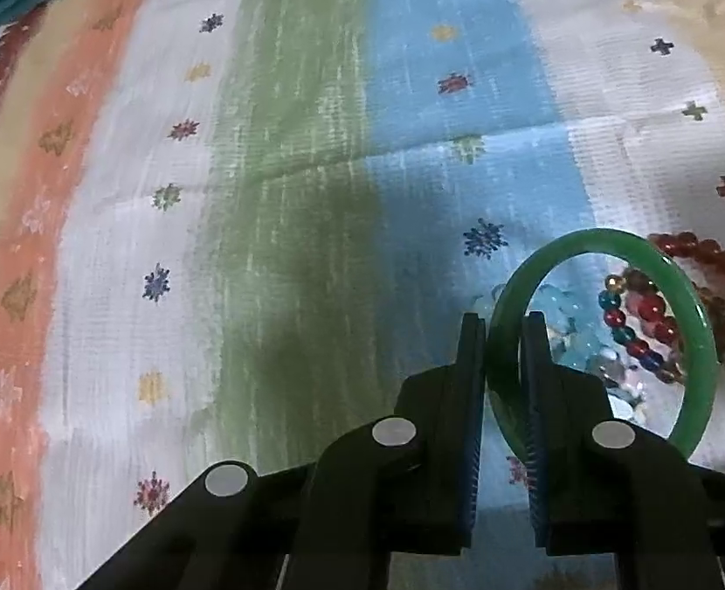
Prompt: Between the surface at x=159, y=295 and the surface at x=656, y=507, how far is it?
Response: 28.3 cm

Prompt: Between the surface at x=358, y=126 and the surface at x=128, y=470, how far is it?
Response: 24.1 cm

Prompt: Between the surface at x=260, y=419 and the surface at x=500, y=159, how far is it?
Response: 18.9 cm

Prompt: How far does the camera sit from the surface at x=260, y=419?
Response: 25.4 cm

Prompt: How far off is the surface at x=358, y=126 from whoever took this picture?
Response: 31.9 cm

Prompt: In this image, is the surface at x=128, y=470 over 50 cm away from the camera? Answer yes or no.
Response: No

